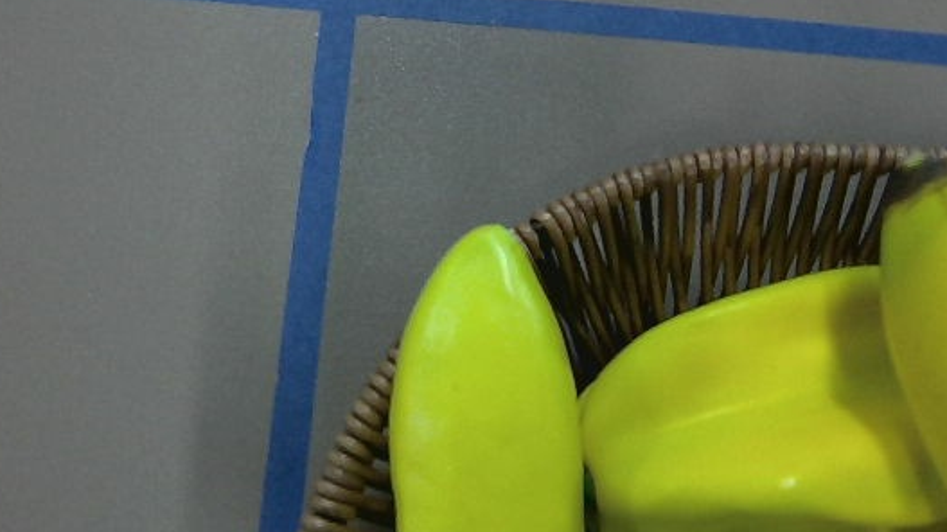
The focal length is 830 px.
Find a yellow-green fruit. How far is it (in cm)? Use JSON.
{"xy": [487, 471], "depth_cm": 13.5}
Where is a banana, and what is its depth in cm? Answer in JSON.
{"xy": [946, 225], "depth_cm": 12.5}
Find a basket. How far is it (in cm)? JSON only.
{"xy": [681, 230], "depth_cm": 19.5}
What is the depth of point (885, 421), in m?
0.137
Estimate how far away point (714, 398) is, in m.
0.149
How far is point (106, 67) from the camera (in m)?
0.232
